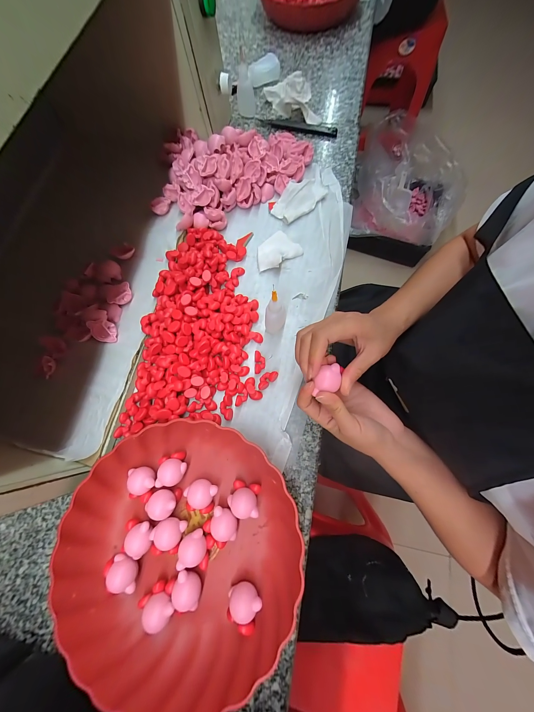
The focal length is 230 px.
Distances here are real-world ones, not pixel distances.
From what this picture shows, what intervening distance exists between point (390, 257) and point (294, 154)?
975 mm

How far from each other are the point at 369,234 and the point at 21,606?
1.458 metres

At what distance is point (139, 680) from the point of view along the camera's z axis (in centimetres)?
21.3

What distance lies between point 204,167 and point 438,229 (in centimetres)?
114.8

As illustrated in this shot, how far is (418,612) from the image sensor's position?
0.391 metres

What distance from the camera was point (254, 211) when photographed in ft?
1.280

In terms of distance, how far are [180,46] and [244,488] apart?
59.1 cm

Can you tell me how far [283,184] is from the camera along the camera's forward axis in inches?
15.24

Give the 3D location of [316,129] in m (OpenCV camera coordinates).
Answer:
(0.093, -0.425, 0.430)

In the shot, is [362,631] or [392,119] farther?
[392,119]

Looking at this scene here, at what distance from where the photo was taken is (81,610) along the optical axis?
229 mm

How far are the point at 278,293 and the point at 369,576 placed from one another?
21.54 inches

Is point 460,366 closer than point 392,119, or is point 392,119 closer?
point 460,366

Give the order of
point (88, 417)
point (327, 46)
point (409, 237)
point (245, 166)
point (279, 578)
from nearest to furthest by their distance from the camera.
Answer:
point (279, 578), point (88, 417), point (245, 166), point (327, 46), point (409, 237)

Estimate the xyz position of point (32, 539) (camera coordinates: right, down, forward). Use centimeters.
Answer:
(-28.4, 22.2, 27.8)

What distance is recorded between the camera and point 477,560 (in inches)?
9.62

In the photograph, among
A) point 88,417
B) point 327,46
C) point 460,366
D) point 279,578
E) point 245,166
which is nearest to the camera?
point 460,366

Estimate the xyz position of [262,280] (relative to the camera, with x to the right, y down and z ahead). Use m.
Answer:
(-0.007, -0.116, 0.352)

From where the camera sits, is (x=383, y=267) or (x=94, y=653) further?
(x=383, y=267)

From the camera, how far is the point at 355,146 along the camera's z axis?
42.3cm

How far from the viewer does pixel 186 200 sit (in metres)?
0.365

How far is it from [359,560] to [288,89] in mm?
938

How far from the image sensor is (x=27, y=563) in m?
0.272
